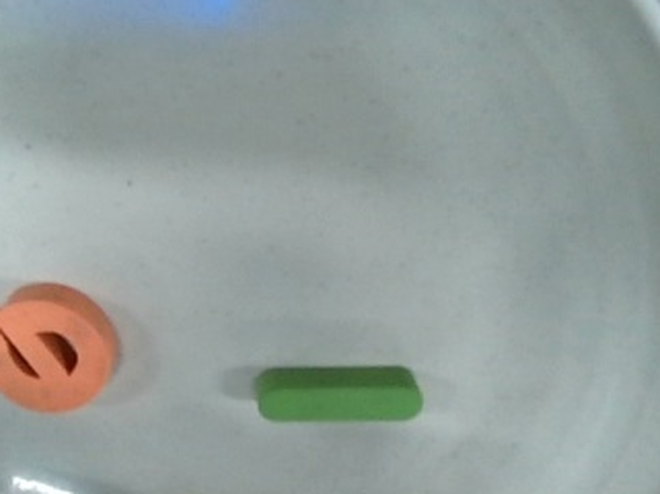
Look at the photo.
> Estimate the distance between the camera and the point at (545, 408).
16.3 cm
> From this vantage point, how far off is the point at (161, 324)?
15.5 cm
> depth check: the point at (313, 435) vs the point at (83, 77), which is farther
the point at (313, 435)
